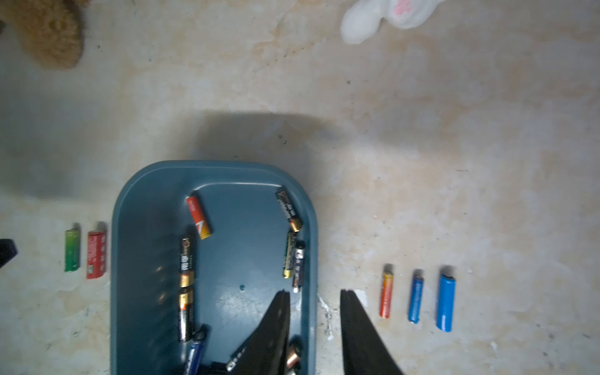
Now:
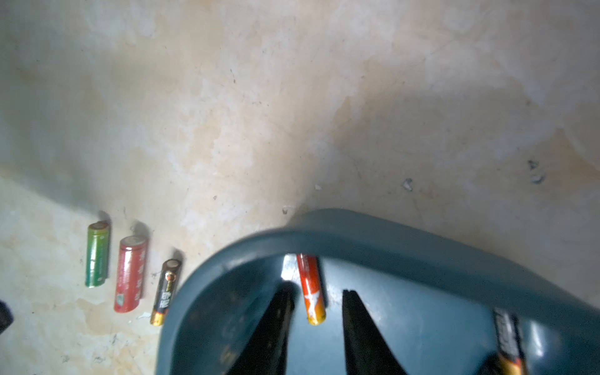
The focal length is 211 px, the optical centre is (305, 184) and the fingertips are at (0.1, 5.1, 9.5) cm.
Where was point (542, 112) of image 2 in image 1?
[276, 116]
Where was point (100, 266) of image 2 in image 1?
[74, 257]
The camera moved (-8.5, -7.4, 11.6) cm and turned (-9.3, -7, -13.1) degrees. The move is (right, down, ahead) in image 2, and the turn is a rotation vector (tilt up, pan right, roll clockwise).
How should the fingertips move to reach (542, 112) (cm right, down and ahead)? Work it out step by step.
In image 1: (276, 116)
Lens distortion: small
Corrected for the turn = (276, 116) rotated by (9.3, 7, 13.1) degrees = (322, 74)
Shift in x = 322 - 542 = -220 px
Pixels from centre = 322 - 305 = 17 px
Depth = (focal length * move right - pixels from centre * move ahead) / shift = (211 * (-8.5) - 17 * 11.6) / (-220) = (-1793.5 - 197.2) / (-220) = -1990.7 / (-220) = 9.0 cm
Right of the camera: about 10.1 cm
Down from the camera: about -2.9 cm
Offset = (right, down, depth) - fingertips = (10.1, -2.9, 9.0) - (0.1, 5.1, 9.5) = (10.0, -8.0, -0.5) cm
Between the fingers? no
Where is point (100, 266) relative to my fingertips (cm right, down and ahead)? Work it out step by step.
In image 1: (74, 257)
Lens distortion: small
Corrected for the turn = (74, 257) rotated by (9.3, 7, 13.1) degrees = (123, 171)
Shift in y = 171 - 266 = -95 px
Pixels from centre = 171 - 184 = -13 px
Depth = (focal length * move down - pixels from centre * move ahead) / shift = (211 * (-7.4) - (-13) * 11.6) / (-95) = (-1561.4 - (-150.8)) / (-95) = -1410.6 / (-95) = 14.8 cm
Right of the camera: about -14.4 cm
Down from the camera: about 5.4 cm
Offset = (right, down, depth) - fingertips = (-14.4, 5.4, 14.8) - (0.1, 5.1, 9.5) = (-14.5, 0.3, 5.3) cm
Between the fingers? no
